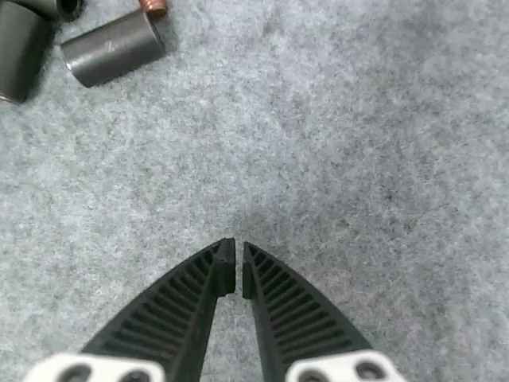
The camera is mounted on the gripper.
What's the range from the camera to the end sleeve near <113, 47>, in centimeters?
about 13.2 cm

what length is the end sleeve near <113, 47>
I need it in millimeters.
about 35 mm

